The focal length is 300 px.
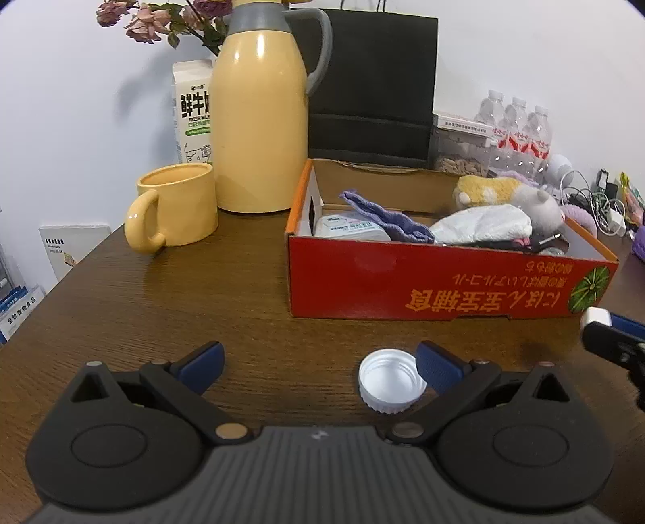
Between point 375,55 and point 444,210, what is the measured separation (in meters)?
0.28

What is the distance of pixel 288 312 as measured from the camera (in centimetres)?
23.7

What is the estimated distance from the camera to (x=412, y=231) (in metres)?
0.25

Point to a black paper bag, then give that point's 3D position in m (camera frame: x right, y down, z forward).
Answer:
(375, 81), at (0.092, -0.314, 0.427)

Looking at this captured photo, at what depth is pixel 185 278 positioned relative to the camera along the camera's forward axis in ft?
0.89

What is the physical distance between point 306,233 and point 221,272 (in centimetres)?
9.8

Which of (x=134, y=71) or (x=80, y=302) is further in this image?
(x=134, y=71)

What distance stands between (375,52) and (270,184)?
0.29 metres

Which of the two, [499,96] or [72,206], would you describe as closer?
[499,96]

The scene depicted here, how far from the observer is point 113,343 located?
0.637ft

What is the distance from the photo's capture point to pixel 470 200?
302 millimetres

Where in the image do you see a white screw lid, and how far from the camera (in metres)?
(392, 381), 0.166 metres

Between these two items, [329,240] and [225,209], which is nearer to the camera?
[329,240]

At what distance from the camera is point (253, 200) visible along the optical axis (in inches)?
15.09

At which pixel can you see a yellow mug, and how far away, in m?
(177, 206), 0.297 m

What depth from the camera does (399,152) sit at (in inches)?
18.99

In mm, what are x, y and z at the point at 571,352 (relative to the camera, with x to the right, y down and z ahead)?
(223, 74, 190)

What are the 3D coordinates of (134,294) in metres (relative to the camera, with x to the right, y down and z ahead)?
(-0.178, 0.024, 0.247)

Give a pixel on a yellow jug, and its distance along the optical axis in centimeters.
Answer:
(258, 117), 33.2 centimeters

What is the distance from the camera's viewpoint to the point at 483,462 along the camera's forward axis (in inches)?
1.71

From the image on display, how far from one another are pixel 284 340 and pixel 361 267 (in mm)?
76
